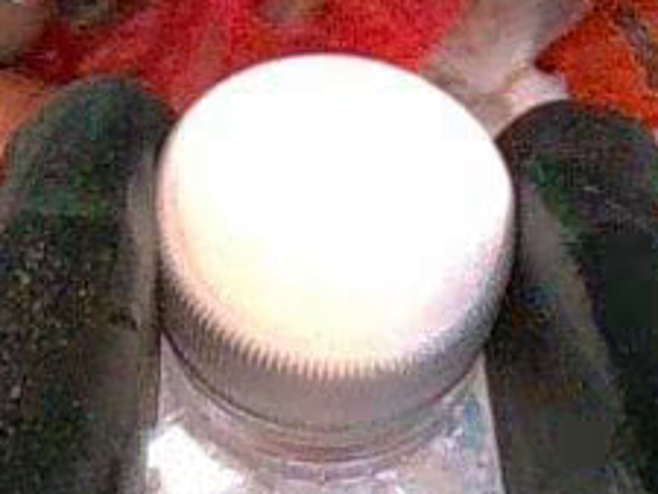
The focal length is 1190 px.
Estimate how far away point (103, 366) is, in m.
0.066
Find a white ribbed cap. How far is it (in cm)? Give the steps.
Location: (331, 194)
Edge pixels: (336, 57), (336, 431)
Apparent size = 431 - 57 = 374 px
Real size: about 2.8 cm
Depth = focal length * real size / apparent size = 1190 * 2.8 / 374 = 8.9 cm
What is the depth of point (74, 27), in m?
0.358
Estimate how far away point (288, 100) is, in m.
0.091
